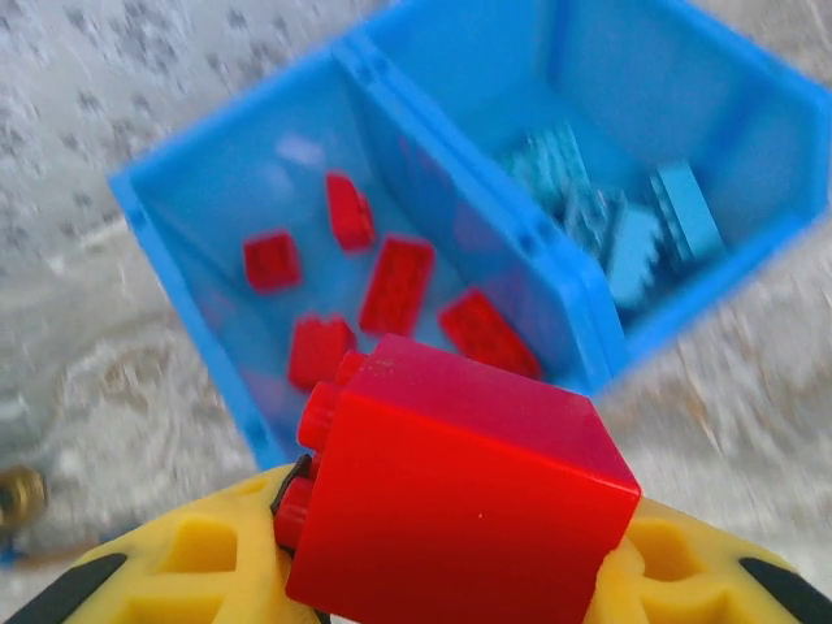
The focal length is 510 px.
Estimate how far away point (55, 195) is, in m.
0.383
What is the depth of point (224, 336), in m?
0.242
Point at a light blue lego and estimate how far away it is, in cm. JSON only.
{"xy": [694, 241], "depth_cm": 29.7}
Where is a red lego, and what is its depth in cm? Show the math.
Location: (472, 493)
Edges: (316, 460), (608, 552)
Size in the image = √((608 - 316)² + (552 - 460)²) = 306 px
True size ≈ 4.0 cm
Depth = focal length · true size / size in the image = 510 · 4.0 / 306 = 6.7 cm
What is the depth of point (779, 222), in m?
0.272
